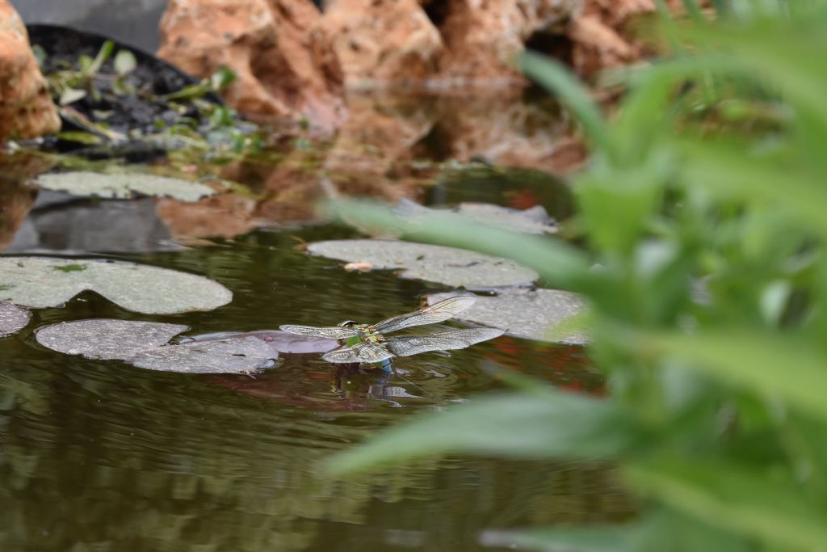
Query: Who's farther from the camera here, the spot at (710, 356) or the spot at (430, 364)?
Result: the spot at (430, 364)
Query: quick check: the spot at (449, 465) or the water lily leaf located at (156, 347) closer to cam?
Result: the spot at (449, 465)
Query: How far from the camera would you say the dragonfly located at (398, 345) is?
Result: 66.7 cm
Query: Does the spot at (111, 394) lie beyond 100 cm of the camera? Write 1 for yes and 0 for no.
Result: 0
